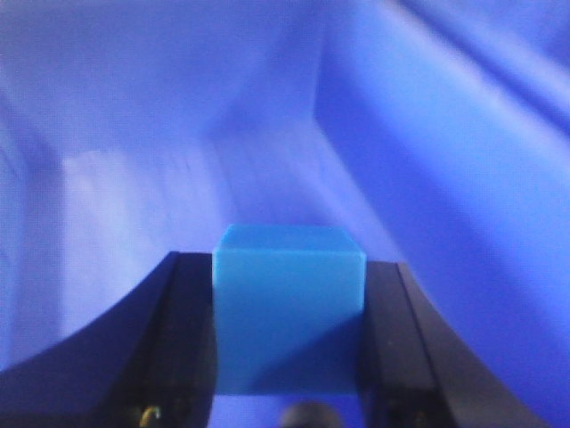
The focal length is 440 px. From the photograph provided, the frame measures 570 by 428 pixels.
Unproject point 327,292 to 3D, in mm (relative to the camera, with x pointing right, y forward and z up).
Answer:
(11, 93, -21)

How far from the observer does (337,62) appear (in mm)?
430

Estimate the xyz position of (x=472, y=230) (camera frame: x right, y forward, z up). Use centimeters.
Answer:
(13.2, 29.6, -2.5)

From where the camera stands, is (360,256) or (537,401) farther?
(537,401)

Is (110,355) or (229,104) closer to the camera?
(110,355)

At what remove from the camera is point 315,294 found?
94mm

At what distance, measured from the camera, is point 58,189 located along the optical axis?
1.405ft

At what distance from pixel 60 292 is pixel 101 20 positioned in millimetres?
229

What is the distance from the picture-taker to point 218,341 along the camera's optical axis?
97 mm

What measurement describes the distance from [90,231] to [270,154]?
19.6 cm

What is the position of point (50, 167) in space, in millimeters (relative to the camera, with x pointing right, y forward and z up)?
(-227, 445, 26)

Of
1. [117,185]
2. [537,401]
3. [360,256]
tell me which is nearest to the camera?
[360,256]

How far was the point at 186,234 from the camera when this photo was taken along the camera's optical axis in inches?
15.73

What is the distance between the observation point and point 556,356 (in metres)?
0.249

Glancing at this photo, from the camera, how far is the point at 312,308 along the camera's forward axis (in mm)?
95

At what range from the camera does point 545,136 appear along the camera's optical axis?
0.233 meters

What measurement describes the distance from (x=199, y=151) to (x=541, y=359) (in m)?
0.352

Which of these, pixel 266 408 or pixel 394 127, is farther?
pixel 394 127

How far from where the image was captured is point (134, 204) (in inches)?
16.57

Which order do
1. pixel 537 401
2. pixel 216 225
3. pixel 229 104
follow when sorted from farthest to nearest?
1. pixel 229 104
2. pixel 216 225
3. pixel 537 401

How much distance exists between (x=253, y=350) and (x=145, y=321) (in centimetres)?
2.9

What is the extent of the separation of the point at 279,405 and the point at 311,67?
32.6cm

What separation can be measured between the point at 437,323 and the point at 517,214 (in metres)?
0.198
